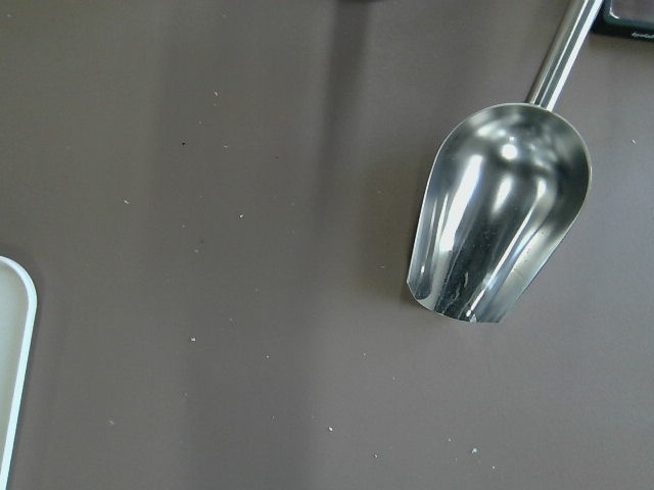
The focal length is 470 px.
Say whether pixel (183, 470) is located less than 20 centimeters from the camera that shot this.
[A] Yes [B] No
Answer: [B]
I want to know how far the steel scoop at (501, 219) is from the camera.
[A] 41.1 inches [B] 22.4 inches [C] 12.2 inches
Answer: [C]
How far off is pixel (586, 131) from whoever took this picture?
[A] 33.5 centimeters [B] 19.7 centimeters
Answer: [A]
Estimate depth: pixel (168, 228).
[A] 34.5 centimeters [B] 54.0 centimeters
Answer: [A]
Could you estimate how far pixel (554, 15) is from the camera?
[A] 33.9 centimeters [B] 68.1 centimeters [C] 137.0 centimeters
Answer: [A]
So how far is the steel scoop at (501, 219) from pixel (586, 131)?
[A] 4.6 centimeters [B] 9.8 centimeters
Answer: [B]
